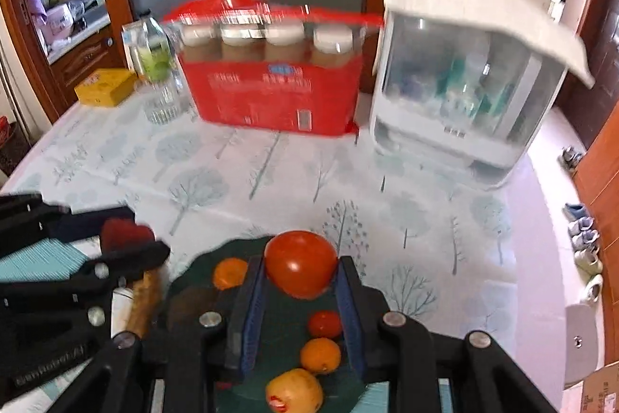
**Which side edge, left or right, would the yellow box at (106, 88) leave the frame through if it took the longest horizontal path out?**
right

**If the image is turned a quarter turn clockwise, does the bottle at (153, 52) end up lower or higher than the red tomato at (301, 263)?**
higher

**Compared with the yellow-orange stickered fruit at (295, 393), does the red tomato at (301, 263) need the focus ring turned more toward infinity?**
no

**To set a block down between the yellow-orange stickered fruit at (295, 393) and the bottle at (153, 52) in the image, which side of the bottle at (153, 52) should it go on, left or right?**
right

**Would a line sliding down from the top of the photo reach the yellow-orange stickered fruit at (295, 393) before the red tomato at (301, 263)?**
no

